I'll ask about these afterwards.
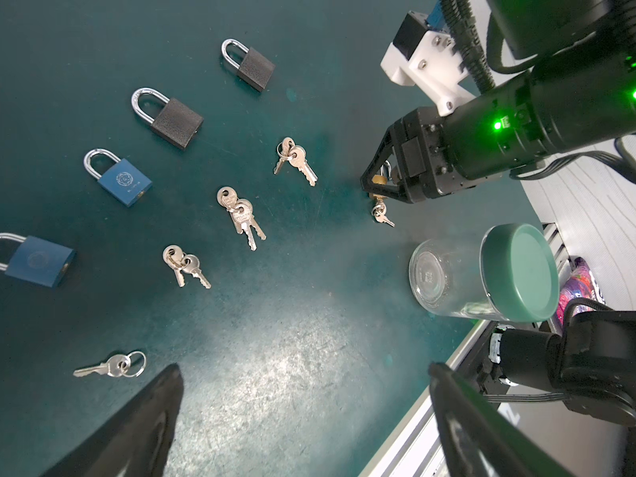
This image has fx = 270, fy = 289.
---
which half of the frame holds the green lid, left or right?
right
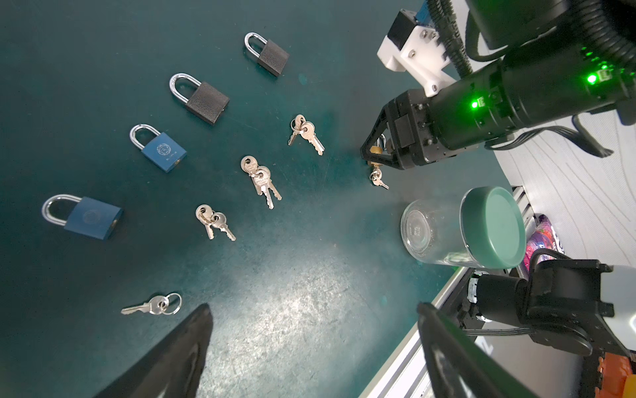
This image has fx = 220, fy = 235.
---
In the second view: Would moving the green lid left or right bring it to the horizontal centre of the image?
left
